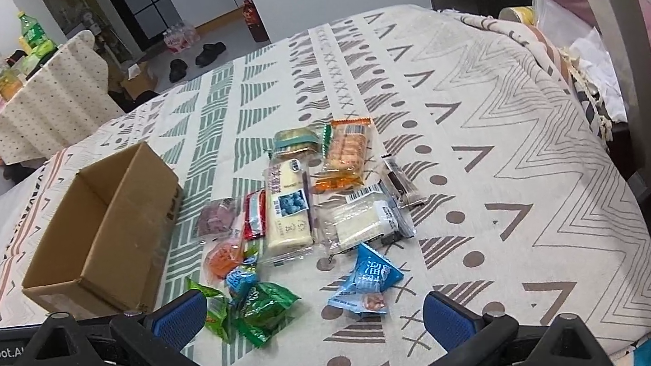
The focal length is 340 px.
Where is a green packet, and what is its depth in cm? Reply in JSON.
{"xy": [267, 302], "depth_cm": 26.1}
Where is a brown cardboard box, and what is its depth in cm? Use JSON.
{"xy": [99, 257], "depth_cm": 27.0}
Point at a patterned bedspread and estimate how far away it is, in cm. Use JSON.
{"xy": [531, 224], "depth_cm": 24.0}
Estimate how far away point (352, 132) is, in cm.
37.2
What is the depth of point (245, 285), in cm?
28.1
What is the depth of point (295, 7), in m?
1.398
